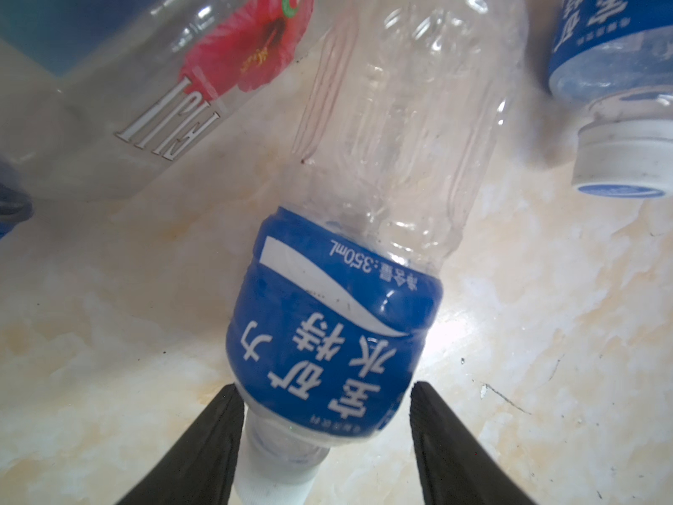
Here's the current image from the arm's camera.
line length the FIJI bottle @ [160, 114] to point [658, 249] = 10 inches
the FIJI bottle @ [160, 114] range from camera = 3 inches
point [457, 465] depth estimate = 3 inches
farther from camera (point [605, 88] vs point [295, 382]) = point [605, 88]
